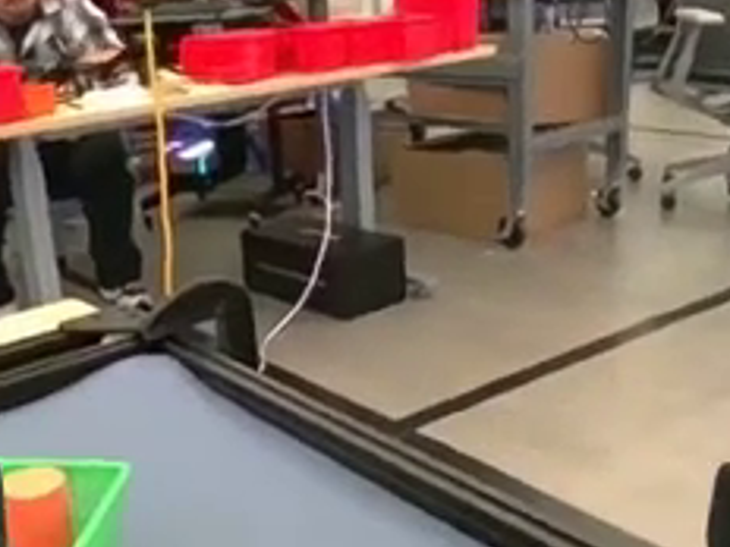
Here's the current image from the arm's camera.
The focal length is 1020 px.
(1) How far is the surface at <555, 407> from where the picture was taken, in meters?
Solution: 2.516 m from the camera.
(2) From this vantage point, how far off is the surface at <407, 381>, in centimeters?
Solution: Estimated at 268.5 cm.
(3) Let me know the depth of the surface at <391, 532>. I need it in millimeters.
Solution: Somewhere near 504 mm.
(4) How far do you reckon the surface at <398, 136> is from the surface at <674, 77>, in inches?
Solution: Roughly 40.1 in.
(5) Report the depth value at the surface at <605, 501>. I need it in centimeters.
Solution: Somewhere near 209.0 cm.
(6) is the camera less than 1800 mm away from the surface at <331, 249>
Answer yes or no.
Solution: no
